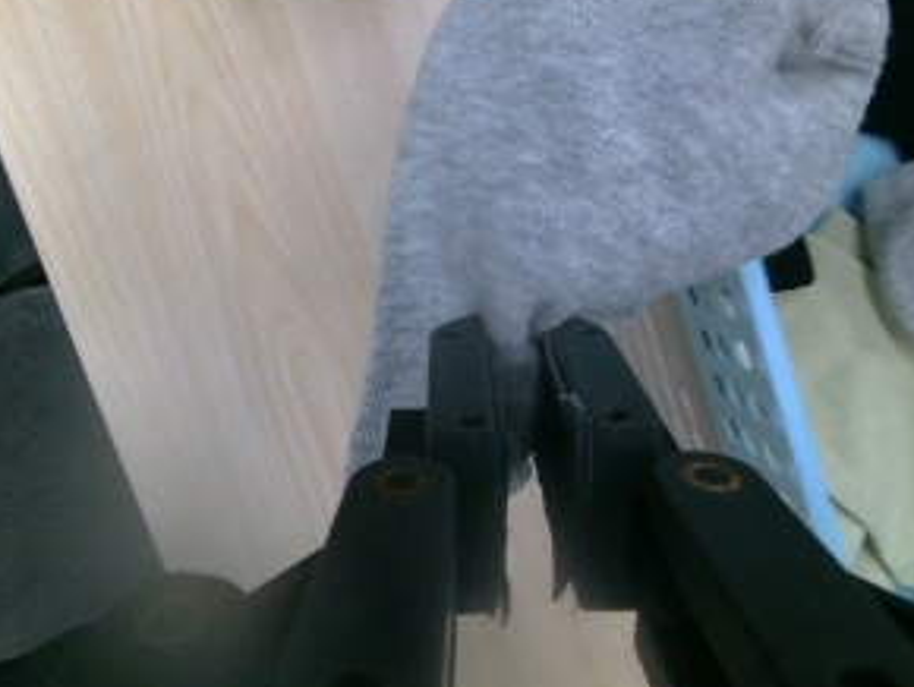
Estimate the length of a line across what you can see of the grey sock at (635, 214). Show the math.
True size ≈ 7.5 cm
Endpoints: (395, 176), (790, 239)
Size in the image = sqrt((790 - 395)^2 + (239 - 176)^2) = 400 px
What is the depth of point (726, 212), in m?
0.120
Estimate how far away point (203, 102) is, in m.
0.229
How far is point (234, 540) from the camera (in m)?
0.244
